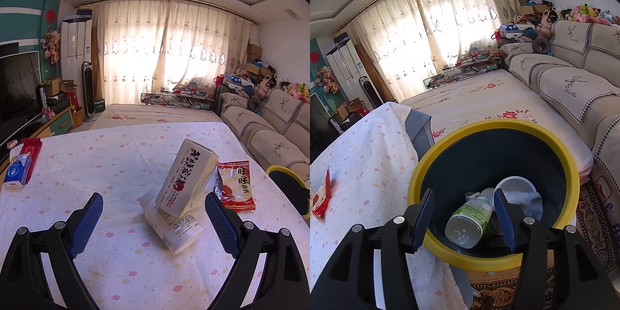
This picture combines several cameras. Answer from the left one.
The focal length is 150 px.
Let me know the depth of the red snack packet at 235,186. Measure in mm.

229 millimetres

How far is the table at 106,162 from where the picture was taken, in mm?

280 millimetres

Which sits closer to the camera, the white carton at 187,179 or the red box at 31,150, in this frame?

The white carton

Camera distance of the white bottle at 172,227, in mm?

141 millimetres

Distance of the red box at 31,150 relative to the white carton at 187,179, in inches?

14.0 inches

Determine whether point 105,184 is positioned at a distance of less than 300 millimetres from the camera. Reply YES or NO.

YES

